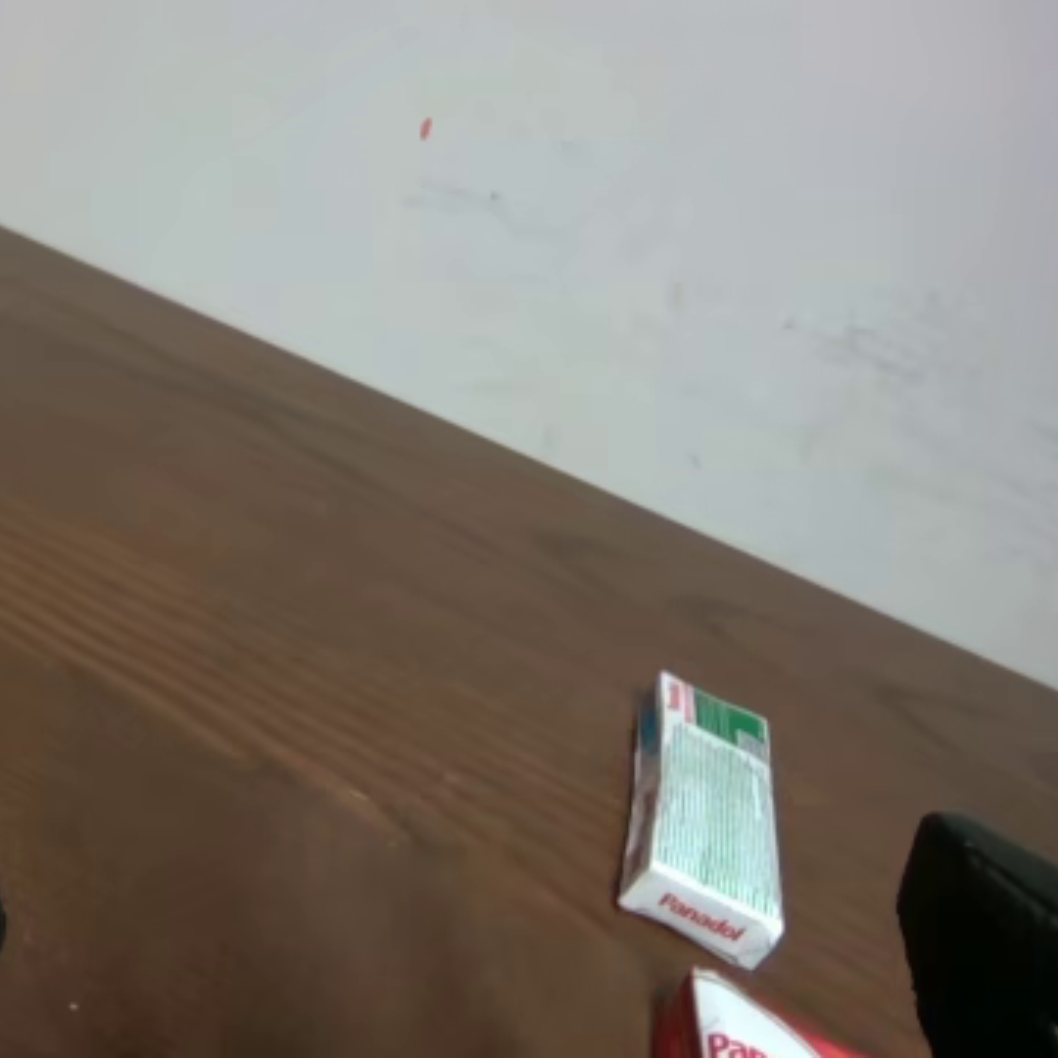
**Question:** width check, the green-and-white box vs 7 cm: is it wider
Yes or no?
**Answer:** No.

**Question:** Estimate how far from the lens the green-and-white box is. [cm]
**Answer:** 32.7 cm.

